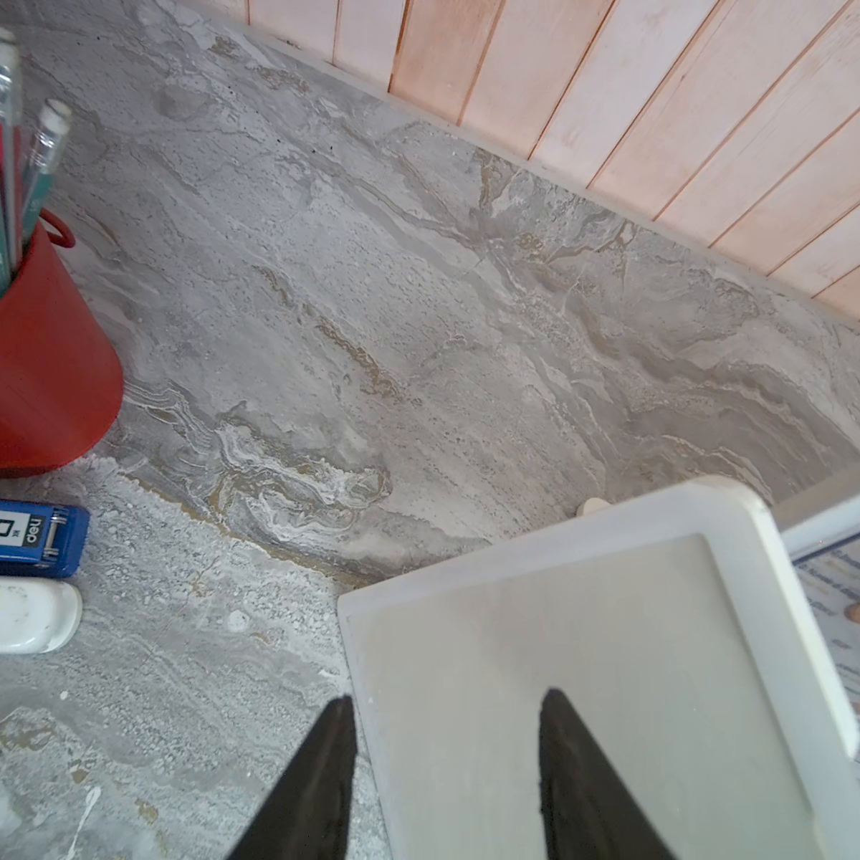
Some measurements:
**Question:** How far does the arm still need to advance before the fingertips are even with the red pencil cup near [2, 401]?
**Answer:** 10.7 centimetres

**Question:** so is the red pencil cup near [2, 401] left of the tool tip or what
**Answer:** yep

